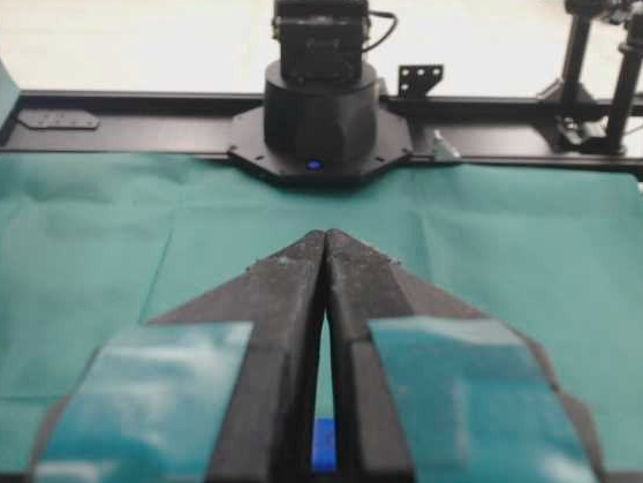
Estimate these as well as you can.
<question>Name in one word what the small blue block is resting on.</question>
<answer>Cloth</answer>
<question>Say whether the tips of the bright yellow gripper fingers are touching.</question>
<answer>The gripper fingers are black with teal patches, not yellow, and their tips are together.</answer>
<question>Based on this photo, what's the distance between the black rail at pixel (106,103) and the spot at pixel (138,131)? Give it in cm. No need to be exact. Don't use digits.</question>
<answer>Nine centimetres.</answer>
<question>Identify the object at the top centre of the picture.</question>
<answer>A black robot arm base</answer>
